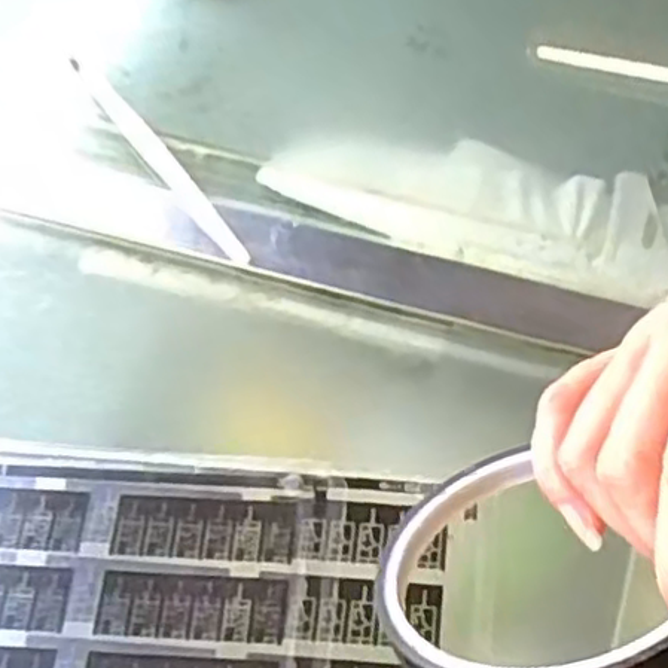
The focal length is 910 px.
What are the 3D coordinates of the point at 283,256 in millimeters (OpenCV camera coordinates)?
(-21, -32, 407)

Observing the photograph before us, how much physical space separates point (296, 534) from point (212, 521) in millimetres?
33

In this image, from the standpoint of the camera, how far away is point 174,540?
0.343 m

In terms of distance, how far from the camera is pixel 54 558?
13.54 inches

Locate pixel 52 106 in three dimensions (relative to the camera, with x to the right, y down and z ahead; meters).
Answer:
(-0.133, -0.107, 0.472)

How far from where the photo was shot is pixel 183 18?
19.33 inches

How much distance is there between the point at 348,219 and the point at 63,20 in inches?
7.19

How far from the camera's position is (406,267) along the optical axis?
40.0 cm

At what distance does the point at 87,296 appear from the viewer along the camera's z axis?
411mm

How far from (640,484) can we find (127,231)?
0.941ft

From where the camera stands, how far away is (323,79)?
1.539 ft

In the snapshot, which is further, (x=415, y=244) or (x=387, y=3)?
(x=387, y=3)

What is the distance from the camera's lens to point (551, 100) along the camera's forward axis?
45.6 cm

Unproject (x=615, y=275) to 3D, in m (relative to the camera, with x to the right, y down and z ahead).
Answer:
(0.124, -0.025, 0.396)

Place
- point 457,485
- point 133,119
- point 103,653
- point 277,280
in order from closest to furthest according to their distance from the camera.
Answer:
point 457,485, point 103,653, point 277,280, point 133,119

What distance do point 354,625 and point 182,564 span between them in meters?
0.069

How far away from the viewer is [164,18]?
0.496 metres

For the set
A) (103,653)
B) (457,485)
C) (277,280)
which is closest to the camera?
(457,485)

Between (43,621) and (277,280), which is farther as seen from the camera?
(277,280)

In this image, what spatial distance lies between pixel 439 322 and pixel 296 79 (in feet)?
0.513

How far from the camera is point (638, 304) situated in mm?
384

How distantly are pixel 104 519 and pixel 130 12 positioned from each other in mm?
280

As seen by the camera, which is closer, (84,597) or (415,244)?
(84,597)
